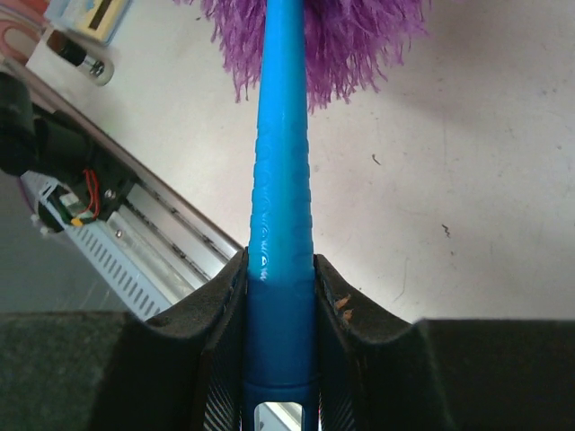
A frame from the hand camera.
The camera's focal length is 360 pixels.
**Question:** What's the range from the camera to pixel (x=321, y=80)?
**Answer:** Approximately 173 millimeters.

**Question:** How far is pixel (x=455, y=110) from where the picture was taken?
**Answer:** Approximately 289 millimeters.

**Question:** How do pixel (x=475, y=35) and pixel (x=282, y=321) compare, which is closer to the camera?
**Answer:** Pixel (x=282, y=321).

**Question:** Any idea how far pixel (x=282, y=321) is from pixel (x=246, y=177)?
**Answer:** Approximately 271 millimeters.

